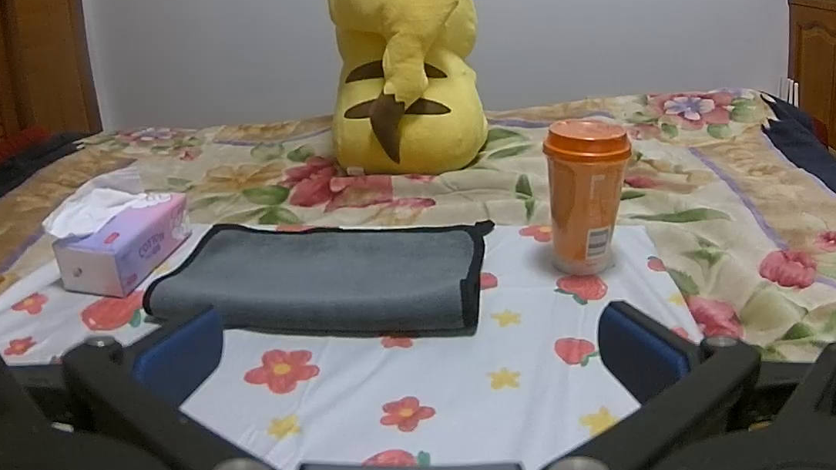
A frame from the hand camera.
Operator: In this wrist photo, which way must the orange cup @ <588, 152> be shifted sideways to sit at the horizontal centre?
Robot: left
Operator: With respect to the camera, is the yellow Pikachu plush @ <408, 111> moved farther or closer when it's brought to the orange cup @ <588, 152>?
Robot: closer
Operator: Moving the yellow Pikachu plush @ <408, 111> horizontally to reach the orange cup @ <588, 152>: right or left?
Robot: right
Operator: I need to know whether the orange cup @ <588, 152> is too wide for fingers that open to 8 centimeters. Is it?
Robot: No
